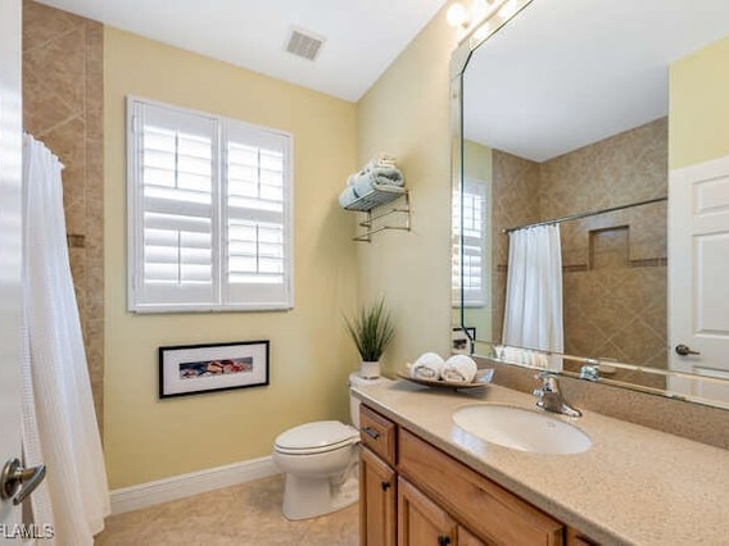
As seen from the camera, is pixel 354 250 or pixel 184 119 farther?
pixel 354 250

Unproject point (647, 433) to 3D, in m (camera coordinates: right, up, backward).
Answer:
(0.77, -0.44, -0.93)

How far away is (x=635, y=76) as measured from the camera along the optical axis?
1046 mm

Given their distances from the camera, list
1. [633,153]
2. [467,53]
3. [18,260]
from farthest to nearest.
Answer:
[467,53], [633,153], [18,260]

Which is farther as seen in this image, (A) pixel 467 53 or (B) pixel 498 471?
(A) pixel 467 53

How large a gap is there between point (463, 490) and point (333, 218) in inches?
83.1

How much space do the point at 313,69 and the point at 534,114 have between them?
5.34ft

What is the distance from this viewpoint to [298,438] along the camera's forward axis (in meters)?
1.93

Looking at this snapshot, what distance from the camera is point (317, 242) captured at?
2.63m

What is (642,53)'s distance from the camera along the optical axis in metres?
1.03

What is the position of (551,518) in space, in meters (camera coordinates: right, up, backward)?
(0.37, -0.48, -0.68)

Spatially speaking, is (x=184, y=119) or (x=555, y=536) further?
(x=184, y=119)

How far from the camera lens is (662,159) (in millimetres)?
978

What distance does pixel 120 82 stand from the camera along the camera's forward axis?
208 cm

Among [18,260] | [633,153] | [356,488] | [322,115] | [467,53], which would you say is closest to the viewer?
[18,260]

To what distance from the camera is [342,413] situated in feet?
8.78

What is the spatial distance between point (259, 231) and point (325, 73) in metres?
1.19

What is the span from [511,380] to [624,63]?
1174 mm

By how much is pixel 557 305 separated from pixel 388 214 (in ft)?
4.19

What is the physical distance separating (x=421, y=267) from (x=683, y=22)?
53.7 inches

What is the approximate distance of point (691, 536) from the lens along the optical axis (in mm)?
540

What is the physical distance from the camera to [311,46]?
217 cm

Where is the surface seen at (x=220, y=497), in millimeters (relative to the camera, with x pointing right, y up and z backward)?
(-871, -1365, -2152)
